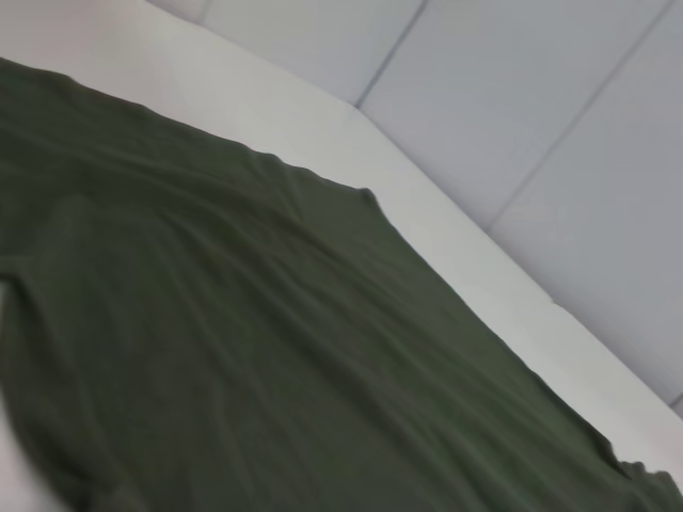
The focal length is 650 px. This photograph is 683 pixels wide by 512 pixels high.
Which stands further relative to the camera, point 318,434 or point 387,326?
point 387,326

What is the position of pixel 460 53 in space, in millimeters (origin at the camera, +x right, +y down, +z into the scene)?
(228, -376, 1184)

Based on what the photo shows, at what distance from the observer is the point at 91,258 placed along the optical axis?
35.8cm

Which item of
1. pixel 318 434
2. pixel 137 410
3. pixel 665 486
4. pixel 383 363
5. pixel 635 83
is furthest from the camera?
pixel 635 83

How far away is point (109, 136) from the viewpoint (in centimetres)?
50.1

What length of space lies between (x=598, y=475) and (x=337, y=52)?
909 millimetres

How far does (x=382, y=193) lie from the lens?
87.9 centimetres

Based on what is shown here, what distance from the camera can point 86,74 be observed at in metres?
0.58

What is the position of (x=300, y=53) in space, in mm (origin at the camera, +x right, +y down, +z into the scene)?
(-61, -370, 1162)

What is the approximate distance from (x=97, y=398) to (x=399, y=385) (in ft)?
0.74

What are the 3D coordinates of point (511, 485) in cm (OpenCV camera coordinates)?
(11.6, 14.7, 42.8)

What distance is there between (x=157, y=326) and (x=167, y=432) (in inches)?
2.87

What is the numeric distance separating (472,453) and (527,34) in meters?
0.88

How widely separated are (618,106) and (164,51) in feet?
2.19

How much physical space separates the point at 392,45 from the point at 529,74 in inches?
11.58

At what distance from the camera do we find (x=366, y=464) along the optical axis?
354 mm

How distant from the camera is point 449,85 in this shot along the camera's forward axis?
119.4 centimetres

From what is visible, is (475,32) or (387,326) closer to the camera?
(387,326)

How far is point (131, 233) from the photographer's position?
40.4 cm

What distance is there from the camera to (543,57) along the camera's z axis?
3.545 feet

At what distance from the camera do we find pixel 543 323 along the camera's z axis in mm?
830

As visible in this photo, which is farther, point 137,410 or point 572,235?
point 572,235

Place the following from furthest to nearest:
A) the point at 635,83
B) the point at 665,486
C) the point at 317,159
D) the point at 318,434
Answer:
the point at 635,83 > the point at 317,159 > the point at 665,486 > the point at 318,434
